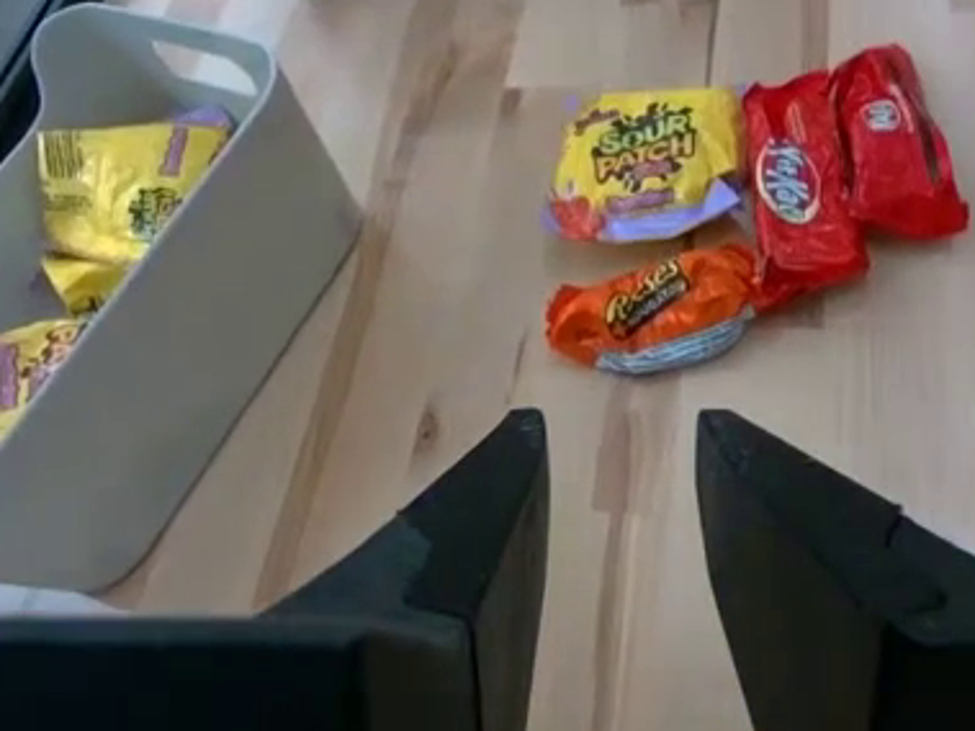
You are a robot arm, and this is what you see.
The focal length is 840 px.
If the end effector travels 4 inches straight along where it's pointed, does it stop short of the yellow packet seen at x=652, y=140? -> yes
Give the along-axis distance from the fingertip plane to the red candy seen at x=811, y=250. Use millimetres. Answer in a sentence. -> Only counting the approach direction, the red candy seen at x=811, y=250 is forward of the fingertip plane by 157 millimetres.
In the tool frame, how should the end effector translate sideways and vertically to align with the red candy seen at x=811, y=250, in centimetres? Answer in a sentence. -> The alignment correction needed for the red candy seen at x=811, y=250 in the end effector's frame is 7.3 centimetres to the right and 2.0 centimetres down.
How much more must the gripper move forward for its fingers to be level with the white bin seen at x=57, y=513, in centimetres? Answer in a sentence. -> Depth-wise, along the approach, the white bin seen at x=57, y=513 lies in front of the fingers by 11.6 centimetres.
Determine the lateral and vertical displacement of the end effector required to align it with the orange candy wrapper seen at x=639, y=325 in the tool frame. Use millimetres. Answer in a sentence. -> To line the gripper up with the orange candy wrapper seen at x=639, y=325 in its own frame, it should move 18 millimetres to the right and 43 millimetres down.
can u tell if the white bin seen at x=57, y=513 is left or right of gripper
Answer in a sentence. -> With respect to the fingers, the white bin seen at x=57, y=513 is located on the left.
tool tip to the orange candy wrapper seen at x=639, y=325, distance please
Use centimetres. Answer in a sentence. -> From the end effector fingertips to the orange candy wrapper seen at x=639, y=325 it is 15.7 centimetres.
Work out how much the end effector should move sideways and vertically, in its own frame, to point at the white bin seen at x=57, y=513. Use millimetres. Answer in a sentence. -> Aligning the claw with the white bin seen at x=57, y=513 in the gripper's own frame takes 159 millimetres to the left and 91 millimetres down.
